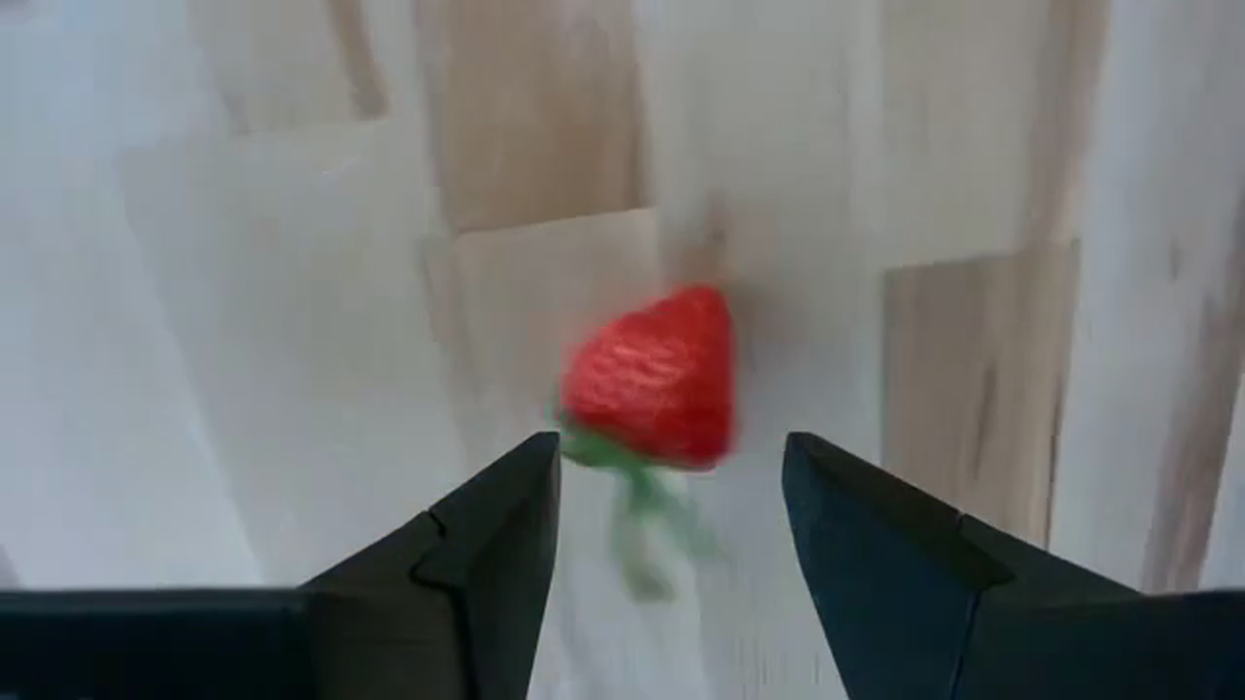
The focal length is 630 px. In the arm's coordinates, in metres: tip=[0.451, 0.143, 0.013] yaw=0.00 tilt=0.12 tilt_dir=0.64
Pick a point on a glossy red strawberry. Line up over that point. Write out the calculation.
Glossy red strawberry: pixel (656, 380)
Where the gripper would land: (684, 463)
Offset right in the picture ≈ -0.005 m
Offset up in the picture ≈ 0.016 m
Picture right, in the arm's axes = (cos(yaw), sin(yaw)) = (cos(0.00), sin(0.00)) = (1.000, 0.000)
Picture up, in the arm's axes = (-sin(yaw), cos(yaw)) = (0.000, 1.000)
Move = offset right × picture right + offset up × picture up = -0.005 × (1.000, 0.000) + 0.016 × (0.000, 1.000) = (-0.005, 0.016) m
New position = tip + move = (0.451, 0.143) + (-0.005, 0.016) = (0.446, 0.159) m
Length of the move = √((-0.005)² + 0.016²) = 0.017 m
Already lined up (within 0.02 m)? 0.017 < 0.02, so yes
